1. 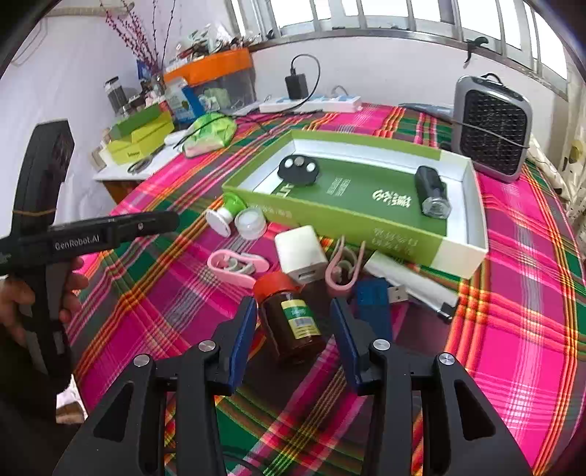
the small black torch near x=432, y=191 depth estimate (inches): 6.8
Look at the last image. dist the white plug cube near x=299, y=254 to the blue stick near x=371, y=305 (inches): 2.4
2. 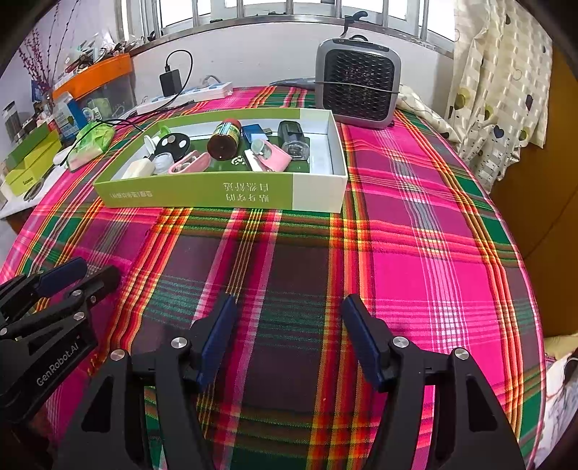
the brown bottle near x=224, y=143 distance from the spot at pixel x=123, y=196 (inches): 4.5
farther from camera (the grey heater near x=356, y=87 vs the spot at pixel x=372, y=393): grey heater near x=356, y=87
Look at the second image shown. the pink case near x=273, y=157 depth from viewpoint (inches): 7.0
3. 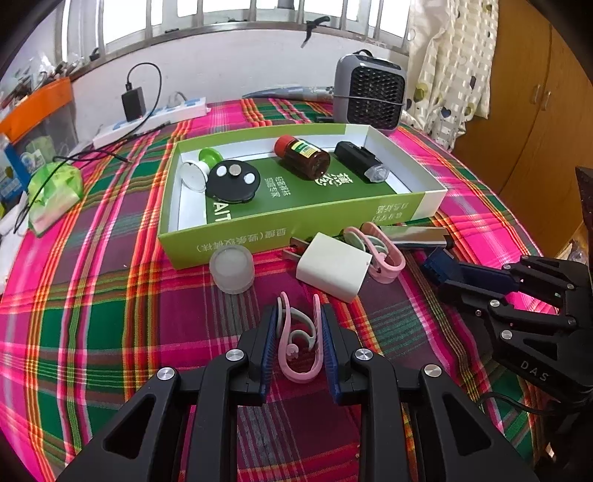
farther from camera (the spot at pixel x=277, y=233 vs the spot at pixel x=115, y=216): spot at pixel x=115, y=216
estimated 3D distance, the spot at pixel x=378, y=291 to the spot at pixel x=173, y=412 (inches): 5.3
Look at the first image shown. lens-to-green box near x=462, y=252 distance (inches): 4.8
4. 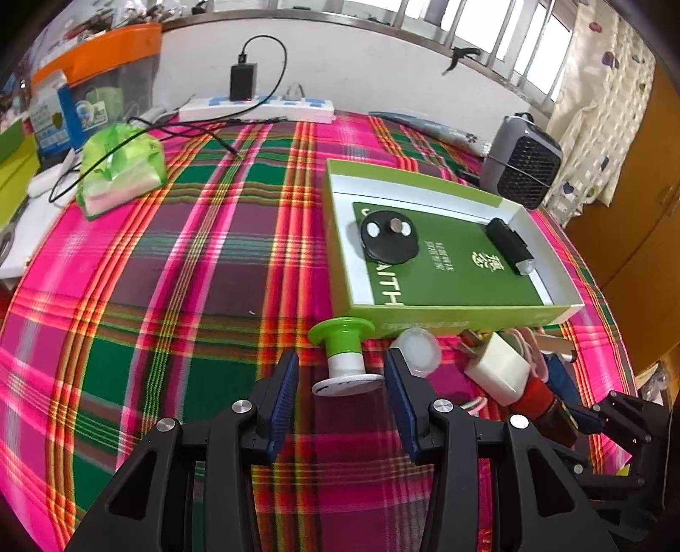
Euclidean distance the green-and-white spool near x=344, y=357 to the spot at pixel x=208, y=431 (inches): 2.6
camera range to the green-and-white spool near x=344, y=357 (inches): 4.5
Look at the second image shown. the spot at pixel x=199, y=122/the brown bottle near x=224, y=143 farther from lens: spot at pixel x=199, y=122
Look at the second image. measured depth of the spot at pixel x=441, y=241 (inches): 5.9
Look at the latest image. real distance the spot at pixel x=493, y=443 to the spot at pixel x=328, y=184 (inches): 7.1
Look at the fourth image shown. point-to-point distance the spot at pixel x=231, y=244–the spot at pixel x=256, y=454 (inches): 5.6
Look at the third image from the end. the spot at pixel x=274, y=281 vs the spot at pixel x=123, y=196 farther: spot at pixel x=123, y=196
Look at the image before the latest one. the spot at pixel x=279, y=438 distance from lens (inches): 3.4
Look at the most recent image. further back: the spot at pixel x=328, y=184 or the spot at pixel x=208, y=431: spot at pixel x=328, y=184
